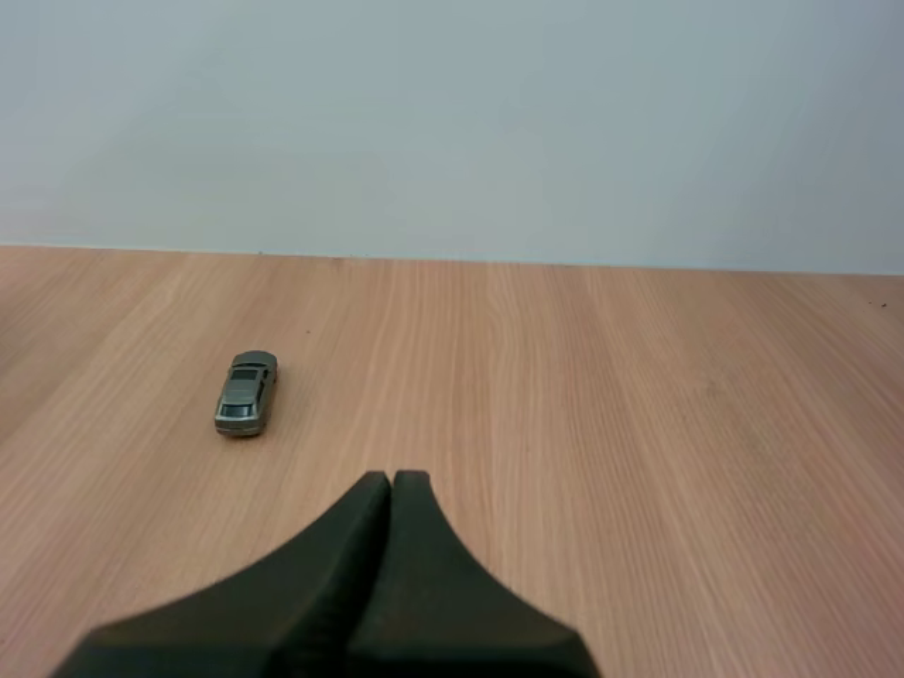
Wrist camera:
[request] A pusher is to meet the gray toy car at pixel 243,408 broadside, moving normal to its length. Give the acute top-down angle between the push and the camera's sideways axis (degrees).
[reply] about 7°
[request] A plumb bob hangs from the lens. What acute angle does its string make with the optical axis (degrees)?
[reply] about 55°
